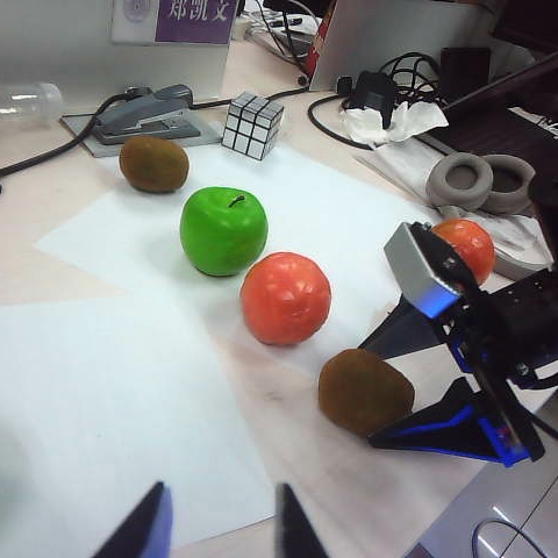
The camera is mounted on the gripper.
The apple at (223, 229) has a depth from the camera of 449 mm.
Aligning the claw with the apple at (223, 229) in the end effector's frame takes 37 mm left and 101 mm down.
